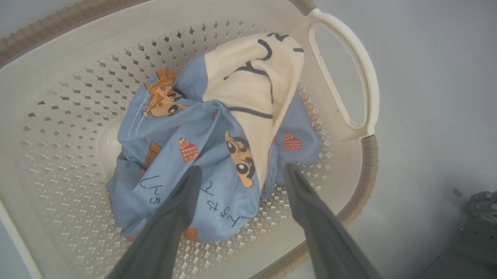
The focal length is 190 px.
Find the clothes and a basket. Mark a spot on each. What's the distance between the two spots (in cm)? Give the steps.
Clothes: pixel (186, 128), depth ≈ 15.6 cm
Basket: pixel (78, 97), depth ≈ 18.4 cm
Difference in the image plane ≈ 12.3 cm
Depth difference = 18.4 − 15.6 = 2.8 cm
Total distance = √(difference in the image plane² + depth difference²) = √(12.3² + 2.8²) = 12.6 cm
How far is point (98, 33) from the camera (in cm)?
14.2
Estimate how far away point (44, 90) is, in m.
0.153
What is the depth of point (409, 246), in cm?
32.9
